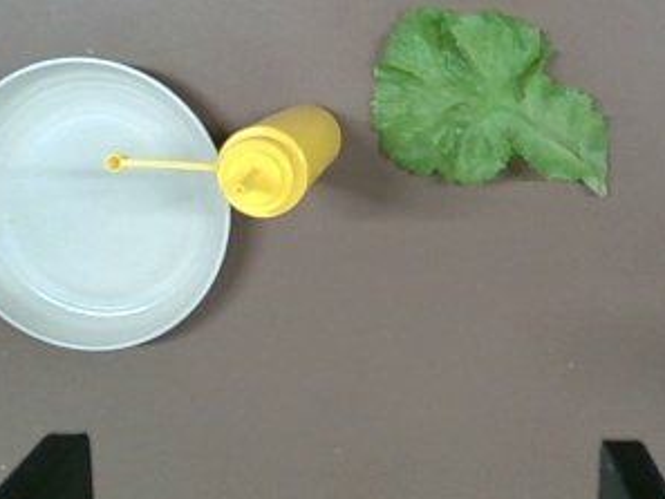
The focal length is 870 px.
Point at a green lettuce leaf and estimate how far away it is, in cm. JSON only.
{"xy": [466, 101], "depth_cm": 55.8}
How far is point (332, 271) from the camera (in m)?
0.593
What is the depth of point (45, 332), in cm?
58.8
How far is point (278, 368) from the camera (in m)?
0.604
